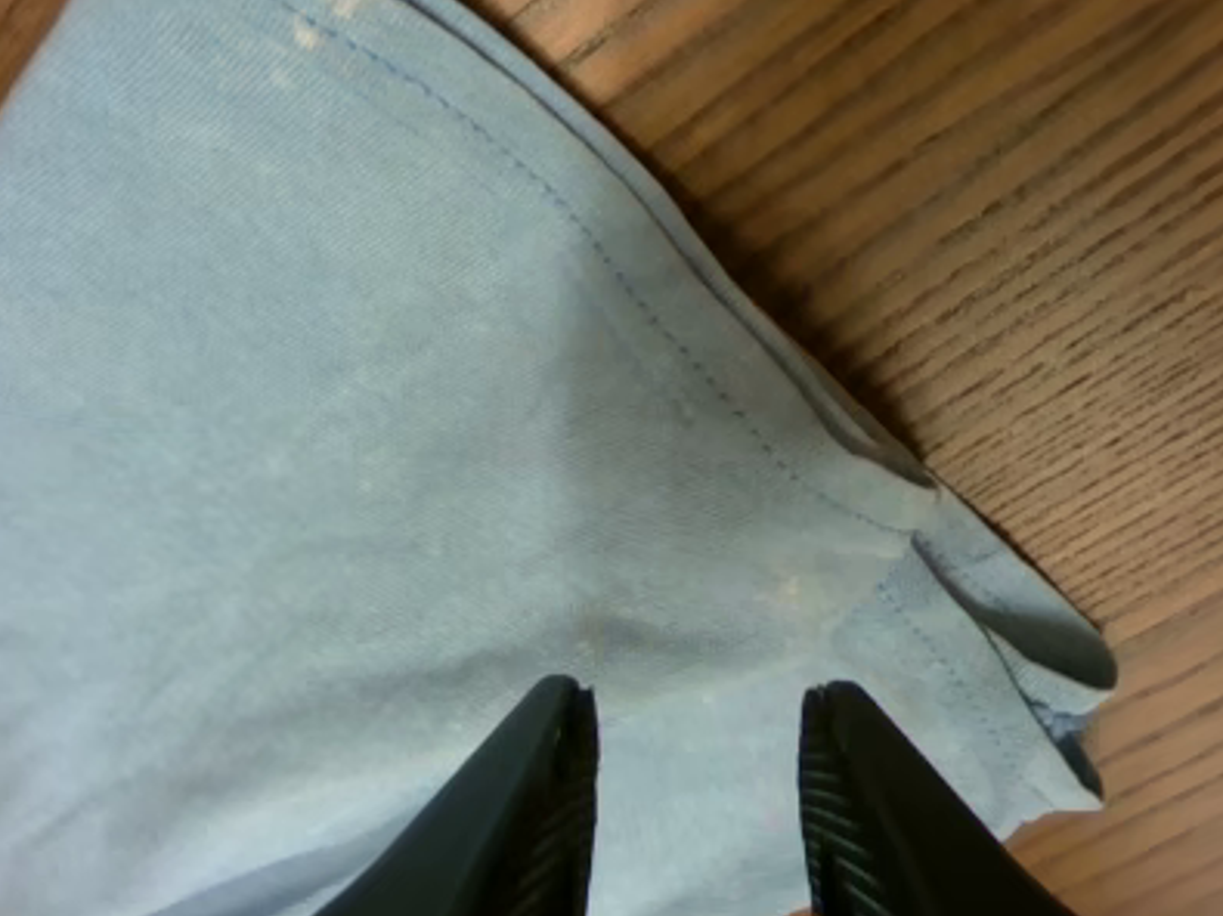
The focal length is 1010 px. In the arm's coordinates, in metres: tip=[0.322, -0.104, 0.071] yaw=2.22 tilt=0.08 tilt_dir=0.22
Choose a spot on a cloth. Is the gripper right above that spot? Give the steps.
Cloth: at (314, 431)
Where the gripper would land: (711, 349)
Offset right in the picture ≈ -0.069 m
Offset up in the picture ≈ -0.018 m
Picture right, in the arm's axes = (cos(yaw), sin(yaw)) = (cos(2.22), sin(2.22)) = (-0.605, 0.797)
Picture up, in the arm's axes = (-sin(yaw), cos(yaw)) = (-0.797, -0.605)
Move = offset right · picture right + offset up · picture up = -0.069 · (-0.605, 0.797) + (-0.018) · (-0.797, -0.605) = (0.056, -0.044) m
New position = tip + move = (0.322, -0.104) + (0.056, -0.044) = (0.378, -0.148) m
Length of the move = √(0.056² + (-0.044)²) = 0.071 m
Lined up (within 0.02 m)? 0.071 ≥ 0.02, so no
